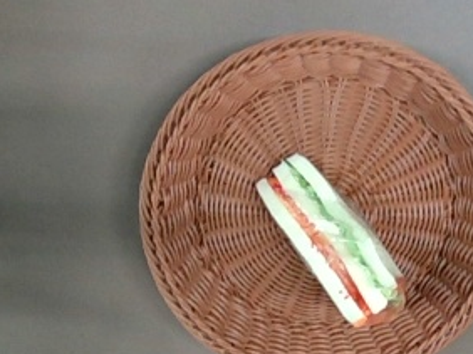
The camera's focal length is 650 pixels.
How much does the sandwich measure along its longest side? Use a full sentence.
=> Physically, the sandwich is about 5.9 inches in length.
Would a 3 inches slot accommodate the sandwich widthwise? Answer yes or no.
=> Yes
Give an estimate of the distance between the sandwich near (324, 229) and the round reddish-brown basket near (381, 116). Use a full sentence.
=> Between the sandwich near (324, 229) and the round reddish-brown basket near (381, 116), the distance is 4.4 inches.
